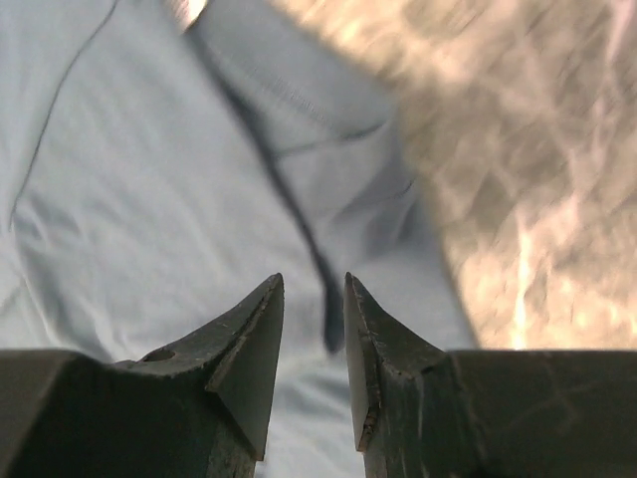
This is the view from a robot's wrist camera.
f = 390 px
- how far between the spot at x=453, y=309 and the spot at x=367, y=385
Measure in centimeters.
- 10.4 centimeters
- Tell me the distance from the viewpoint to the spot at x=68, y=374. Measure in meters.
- 0.035 meters
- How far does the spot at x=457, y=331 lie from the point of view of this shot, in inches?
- 6.7 inches
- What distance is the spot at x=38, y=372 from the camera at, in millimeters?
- 33 millimeters
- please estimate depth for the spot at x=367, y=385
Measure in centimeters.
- 7.4 centimeters
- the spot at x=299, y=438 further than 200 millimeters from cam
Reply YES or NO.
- YES
